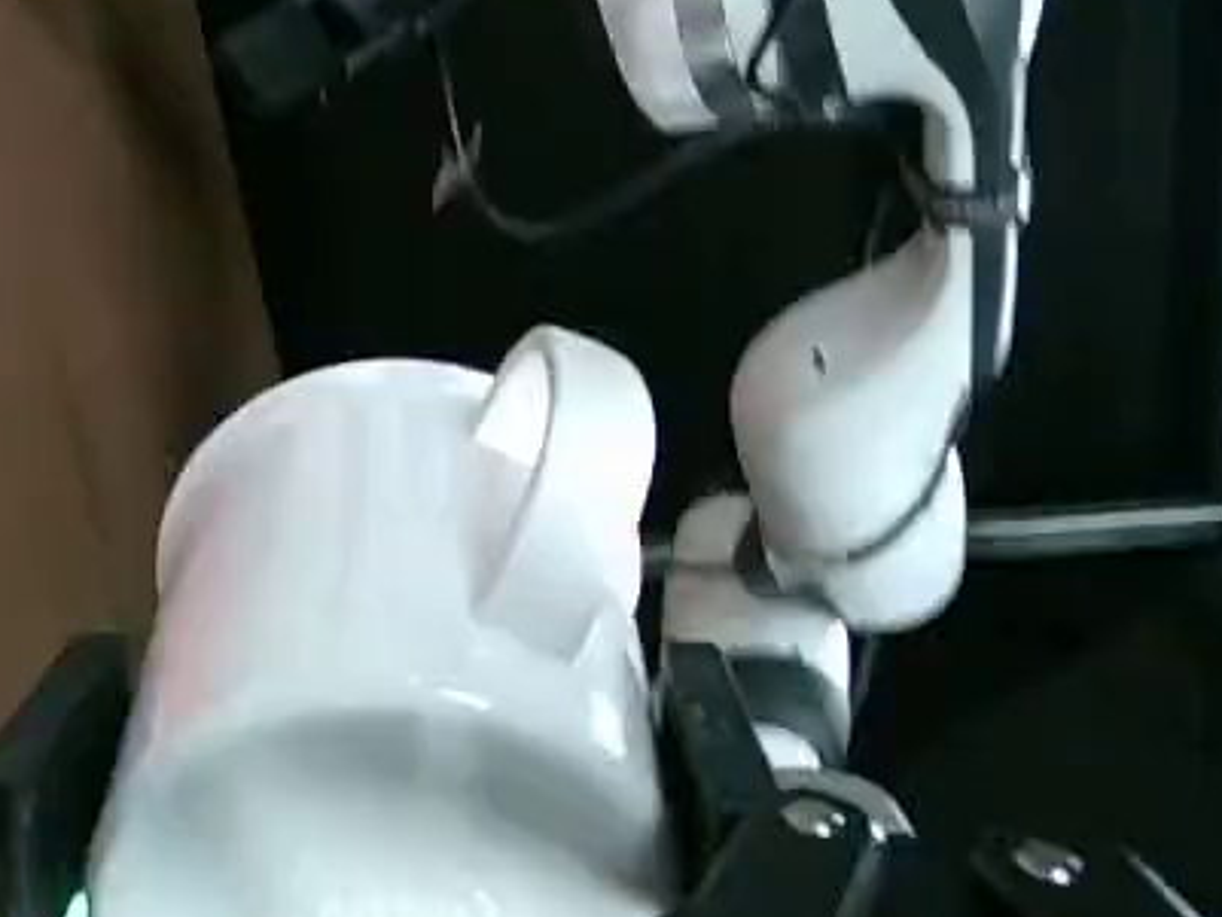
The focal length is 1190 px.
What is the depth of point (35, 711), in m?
0.12
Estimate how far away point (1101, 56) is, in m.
1.19
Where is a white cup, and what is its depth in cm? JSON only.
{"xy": [385, 793], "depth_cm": 12.2}
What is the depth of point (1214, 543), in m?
1.31
